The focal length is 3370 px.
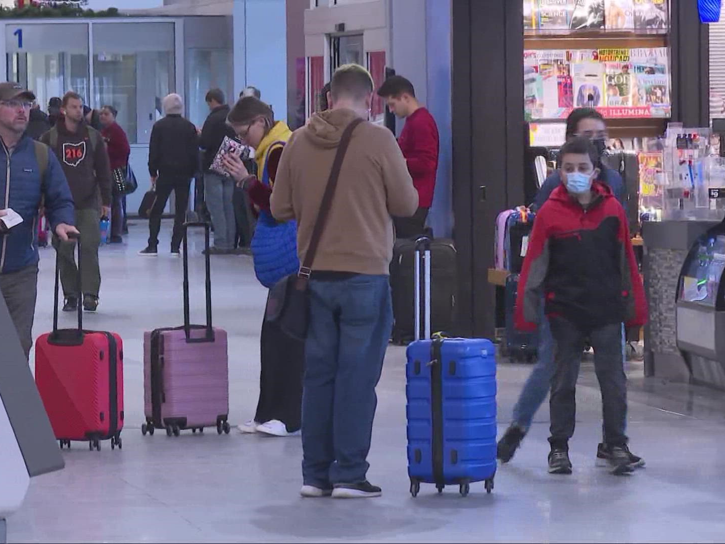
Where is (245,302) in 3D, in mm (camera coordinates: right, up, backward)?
(-978, -260, -28272)

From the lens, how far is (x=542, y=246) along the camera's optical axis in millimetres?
13634

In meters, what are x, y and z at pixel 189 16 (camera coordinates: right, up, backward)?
(-2.59, 3.81, -50.19)

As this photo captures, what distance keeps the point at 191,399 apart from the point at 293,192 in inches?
120

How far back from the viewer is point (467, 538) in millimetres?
11403

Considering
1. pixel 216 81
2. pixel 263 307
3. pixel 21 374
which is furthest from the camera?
pixel 216 81

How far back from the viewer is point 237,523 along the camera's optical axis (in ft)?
38.9

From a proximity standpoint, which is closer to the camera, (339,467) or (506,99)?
(339,467)

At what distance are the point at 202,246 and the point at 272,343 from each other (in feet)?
82.4

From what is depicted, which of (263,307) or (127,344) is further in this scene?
(263,307)

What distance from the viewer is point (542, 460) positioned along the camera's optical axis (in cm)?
1453

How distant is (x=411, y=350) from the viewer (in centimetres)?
1289

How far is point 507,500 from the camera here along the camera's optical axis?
12.8 meters

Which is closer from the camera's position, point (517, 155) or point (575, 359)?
point (575, 359)

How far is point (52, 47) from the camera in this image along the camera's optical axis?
4961 centimetres

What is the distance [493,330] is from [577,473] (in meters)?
9.18

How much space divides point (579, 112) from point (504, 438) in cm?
384

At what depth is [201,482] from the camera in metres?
13.5

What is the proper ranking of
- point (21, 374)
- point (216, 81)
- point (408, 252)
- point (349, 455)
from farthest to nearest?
point (216, 81) > point (408, 252) > point (349, 455) > point (21, 374)

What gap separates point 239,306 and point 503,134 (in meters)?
5.38

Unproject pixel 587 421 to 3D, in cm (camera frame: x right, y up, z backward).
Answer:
(112, -74, -1673)

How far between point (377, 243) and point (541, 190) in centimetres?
490

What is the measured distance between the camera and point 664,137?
913 inches
